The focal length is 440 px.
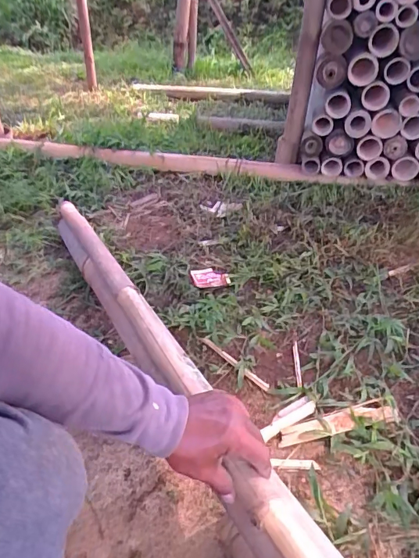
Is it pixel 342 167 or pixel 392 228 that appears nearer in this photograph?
pixel 392 228

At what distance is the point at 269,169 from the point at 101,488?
3.883 ft

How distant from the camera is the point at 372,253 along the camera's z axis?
3.826 feet

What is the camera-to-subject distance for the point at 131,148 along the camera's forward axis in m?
1.65

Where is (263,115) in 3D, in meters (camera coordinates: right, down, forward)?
(0.291, -0.891, 2.386)

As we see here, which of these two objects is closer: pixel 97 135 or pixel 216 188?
pixel 216 188

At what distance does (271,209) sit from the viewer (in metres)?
1.36

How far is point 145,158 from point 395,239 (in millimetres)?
913

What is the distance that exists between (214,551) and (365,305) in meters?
0.61

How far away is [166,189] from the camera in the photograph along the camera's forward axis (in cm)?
146.8

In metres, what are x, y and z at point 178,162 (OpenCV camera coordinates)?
(-0.109, -0.411, 1.554)

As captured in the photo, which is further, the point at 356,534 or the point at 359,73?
the point at 359,73

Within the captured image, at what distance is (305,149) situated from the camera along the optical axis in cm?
148.7

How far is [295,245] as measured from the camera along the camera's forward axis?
3.857 ft

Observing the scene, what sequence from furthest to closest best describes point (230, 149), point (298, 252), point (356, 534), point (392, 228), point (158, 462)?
point (230, 149), point (392, 228), point (298, 252), point (158, 462), point (356, 534)

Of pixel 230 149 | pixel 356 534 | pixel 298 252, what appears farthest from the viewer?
pixel 230 149

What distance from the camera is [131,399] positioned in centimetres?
42.5

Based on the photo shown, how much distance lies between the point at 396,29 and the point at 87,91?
1.93 metres

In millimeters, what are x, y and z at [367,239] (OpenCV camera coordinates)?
(436, -109, 1213)

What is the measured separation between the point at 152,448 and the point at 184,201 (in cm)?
106.1

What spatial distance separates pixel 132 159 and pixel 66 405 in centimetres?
137.0

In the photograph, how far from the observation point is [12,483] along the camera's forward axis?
0.30 meters

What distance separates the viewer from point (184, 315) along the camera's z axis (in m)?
0.94
